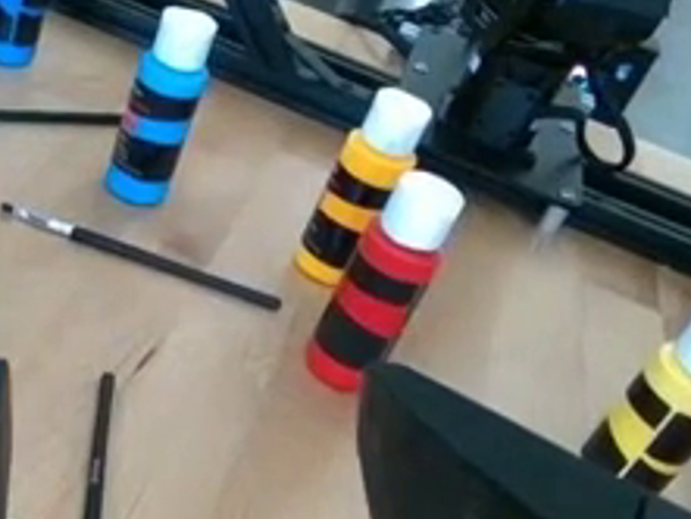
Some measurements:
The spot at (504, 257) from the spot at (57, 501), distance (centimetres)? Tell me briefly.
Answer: The spot at (504, 257) and the spot at (57, 501) are 33.9 centimetres apart.
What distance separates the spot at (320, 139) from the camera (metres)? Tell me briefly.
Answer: The z-distance from the camera to the spot at (320, 139) is 0.650 metres.
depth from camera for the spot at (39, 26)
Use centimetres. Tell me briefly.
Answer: The camera sees the spot at (39, 26) at a depth of 58.0 centimetres.
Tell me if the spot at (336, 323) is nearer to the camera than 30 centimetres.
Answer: no
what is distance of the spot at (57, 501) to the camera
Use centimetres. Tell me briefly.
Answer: The camera sees the spot at (57, 501) at a depth of 34.9 centimetres.
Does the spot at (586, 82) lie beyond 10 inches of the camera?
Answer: yes
